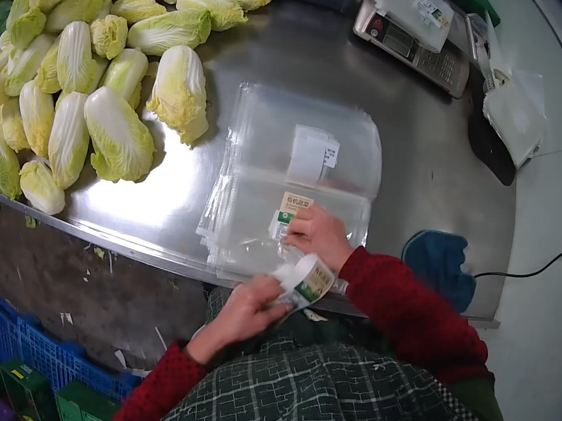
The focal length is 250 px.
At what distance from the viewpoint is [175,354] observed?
285mm

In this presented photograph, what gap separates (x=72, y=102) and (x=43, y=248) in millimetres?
1350

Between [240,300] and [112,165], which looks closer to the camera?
[240,300]

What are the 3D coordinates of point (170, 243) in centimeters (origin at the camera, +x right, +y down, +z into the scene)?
(-20.4, 6.2, 43.8)

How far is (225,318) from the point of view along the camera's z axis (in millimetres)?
315

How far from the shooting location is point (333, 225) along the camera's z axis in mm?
398

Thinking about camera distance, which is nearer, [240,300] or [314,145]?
[240,300]

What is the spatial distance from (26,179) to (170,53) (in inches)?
16.64

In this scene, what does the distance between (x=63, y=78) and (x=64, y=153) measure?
0.159 meters

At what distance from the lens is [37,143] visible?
34.4cm

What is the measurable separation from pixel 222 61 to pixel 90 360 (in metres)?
1.641

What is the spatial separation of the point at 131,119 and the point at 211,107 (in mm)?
163

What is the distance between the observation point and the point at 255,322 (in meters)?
0.317

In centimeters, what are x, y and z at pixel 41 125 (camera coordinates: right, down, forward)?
(-49.6, -19.5, 33.2)

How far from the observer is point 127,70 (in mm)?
373

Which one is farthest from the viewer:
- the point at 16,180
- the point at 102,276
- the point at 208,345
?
the point at 102,276

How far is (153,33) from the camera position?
380 mm

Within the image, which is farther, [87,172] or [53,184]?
[87,172]

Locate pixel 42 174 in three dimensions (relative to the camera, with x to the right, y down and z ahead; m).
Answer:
(-0.504, -0.087, 0.358)

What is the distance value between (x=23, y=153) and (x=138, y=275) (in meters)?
0.889

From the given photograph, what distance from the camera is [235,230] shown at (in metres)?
0.443

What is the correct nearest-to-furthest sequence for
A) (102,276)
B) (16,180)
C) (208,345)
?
1. (208,345)
2. (16,180)
3. (102,276)

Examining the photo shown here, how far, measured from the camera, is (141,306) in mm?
1120
